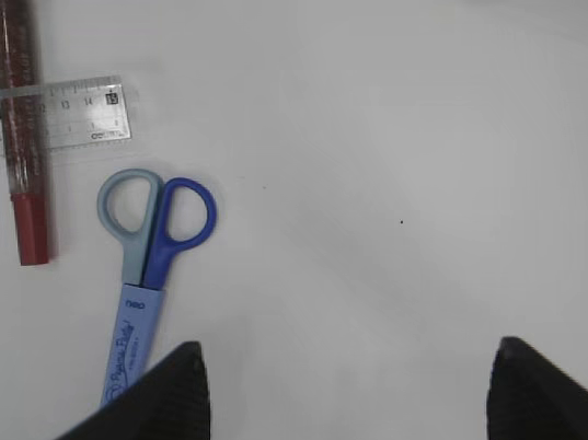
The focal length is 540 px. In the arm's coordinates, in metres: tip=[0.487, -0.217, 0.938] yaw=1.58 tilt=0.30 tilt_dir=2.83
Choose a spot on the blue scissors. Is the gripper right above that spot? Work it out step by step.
Blue scissors: at (152, 256)
Spot straight below the gripper: (312, 250)
Error right in the picture ≈ -0.077 m
Error up in the picture ≈ 0.000 m
Picture right, in the arm's axes = (cos(yaw), sin(yaw)) = (cos(1.58), sin(1.58)) = (-0.009, 1.000)
Picture up, in the arm's axes = (-sin(yaw), cos(yaw)) = (-1.000, -0.009)
Move = error right × picture right + error up × picture up = -0.077 × (-0.009, 1.000) + 0.000 × (-1.000, -0.009) = (0.001, -0.077) m
Target = tip + move = (0.487, -0.217) + (0.001, -0.077) = (0.488, -0.294) m
Length of the move = √(0.001² + (-0.077)²) = 0.077 m
Lined up (within 0.02 m)? 0.077 ≥ 0.02, so no
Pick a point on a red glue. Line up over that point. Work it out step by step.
Red glue: at (20, 131)
Spot straight below the gripper: (312, 250)
Error right in the picture ≈ -0.129 m
Error up in the picture ≈ 0.057 m
Picture right, in the arm's axes = (cos(yaw), sin(yaw)) = (cos(1.58), sin(1.58)) = (-0.009, 1.000)
Picture up, in the arm's axes = (-sin(yaw), cos(yaw)) = (-1.000, -0.009)
Move = error right × picture right + error up × picture up = -0.129 × (-0.009, 1.000) + 0.057 × (-1.000, -0.009) = (-0.056, -0.130) m
Target = tip + move = (0.487, -0.217) + (-0.056, -0.130) = (0.431, -0.347) m
Length of the move = √((-0.056)² + (-0.130)²) = 0.142 m
Lined up before the move (within 0.02 m)? 0.142 ≥ 0.02, so no
